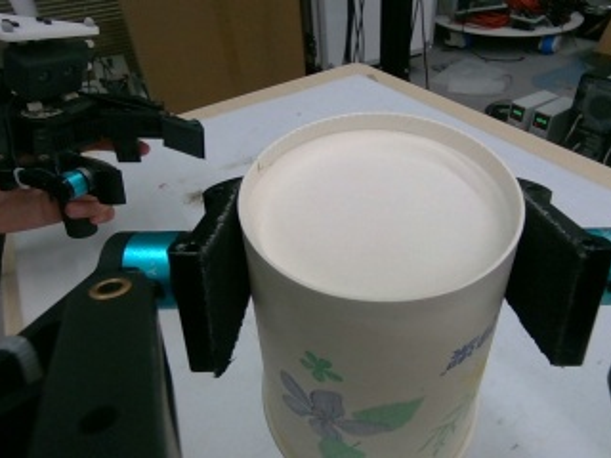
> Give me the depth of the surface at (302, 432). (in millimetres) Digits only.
104
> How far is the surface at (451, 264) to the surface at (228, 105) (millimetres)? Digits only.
618
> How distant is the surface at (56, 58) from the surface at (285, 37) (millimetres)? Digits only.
1760
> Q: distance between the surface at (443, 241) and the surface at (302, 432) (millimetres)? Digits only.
61
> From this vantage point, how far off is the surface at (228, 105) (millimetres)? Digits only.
645
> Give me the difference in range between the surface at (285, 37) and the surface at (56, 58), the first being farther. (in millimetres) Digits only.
1590
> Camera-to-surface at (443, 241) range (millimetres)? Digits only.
79
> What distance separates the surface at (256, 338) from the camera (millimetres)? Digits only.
300
